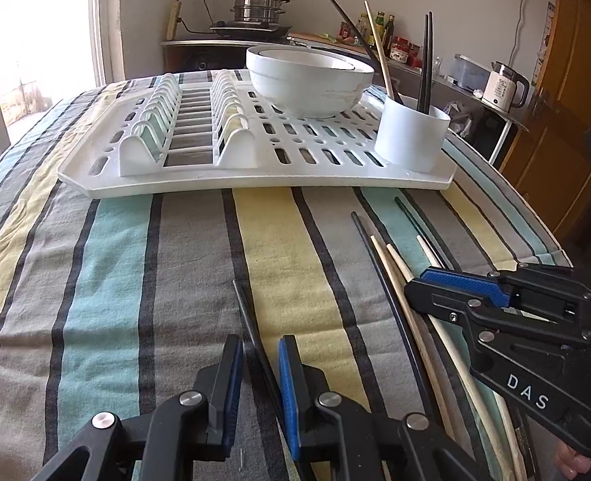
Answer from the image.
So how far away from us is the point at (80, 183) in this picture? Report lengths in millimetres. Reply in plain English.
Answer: The camera is separated from the point at (80, 183) by 169 millimetres.
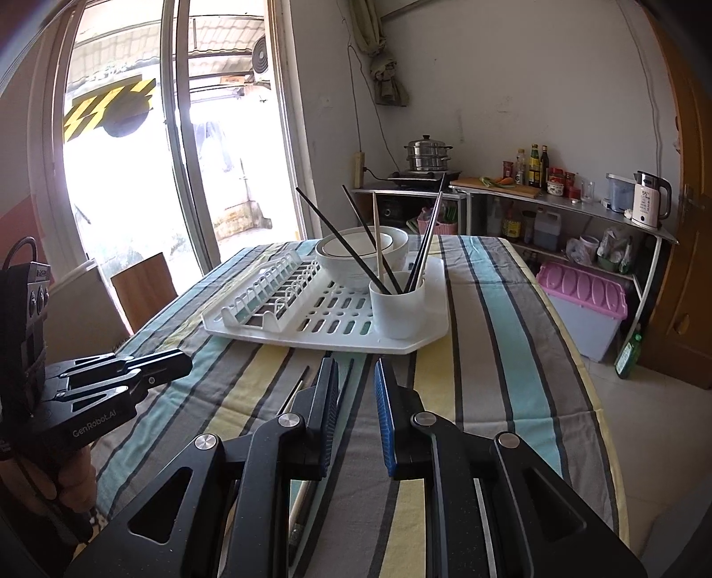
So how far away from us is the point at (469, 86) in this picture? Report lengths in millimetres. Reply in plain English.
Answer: The camera is separated from the point at (469, 86) by 1206 millimetres.
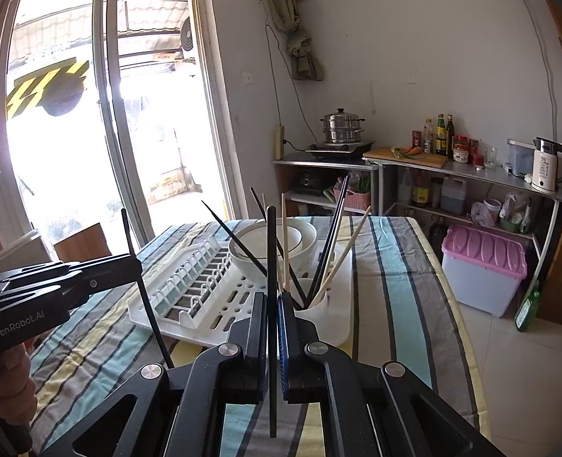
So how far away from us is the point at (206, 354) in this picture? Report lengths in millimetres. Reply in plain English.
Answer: The camera is separated from the point at (206, 354) by 73 millimetres.
